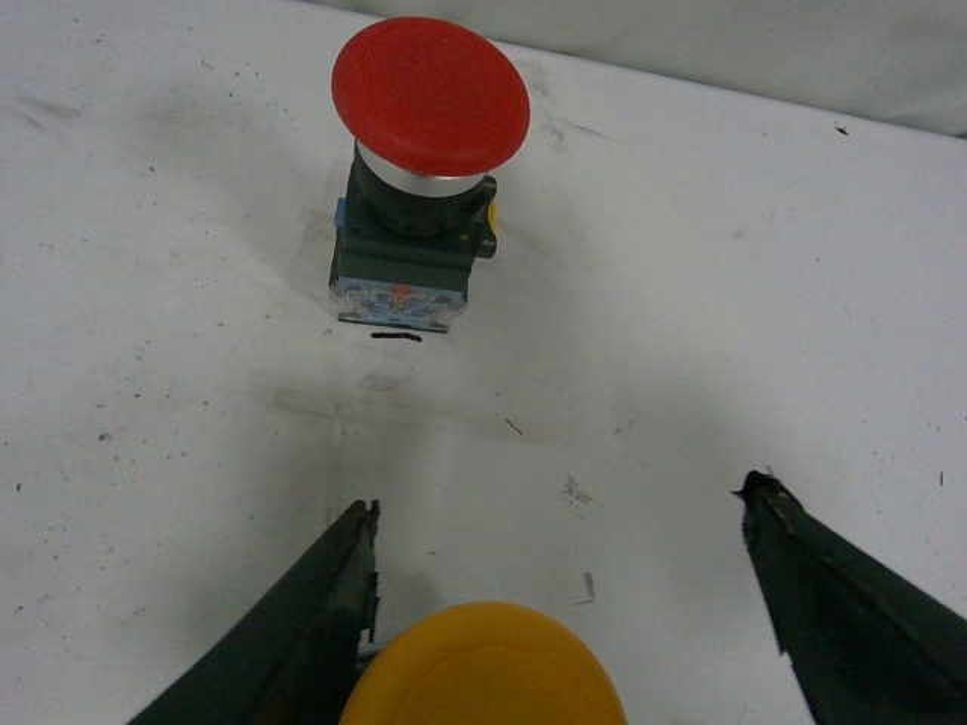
- From this vantage point, how far off is the yellow button at pixel <484, 665>? Answer in a sentence.
- The distance between the camera and the yellow button at pixel <484, 665> comes out to 73 millimetres.
- Gripper pointing at the red button at pixel <429, 95> with under 30 millimetres of offset from its axis? Write 1 for yes and 0 for no.
- 0
- From the jaws, how far left or right is the yellow button at pixel <484, 665>? Answer in a sentence.
- The lateral offset of the yellow button at pixel <484, 665> from the gripper fingertips is 8 millimetres to the left.
- Question for the scene: gripper goes 26 millimetres ahead in its facing direction — is the red button at pixel <429, 95> still beyond it? Write 1 for yes and 0 for no.
- 1
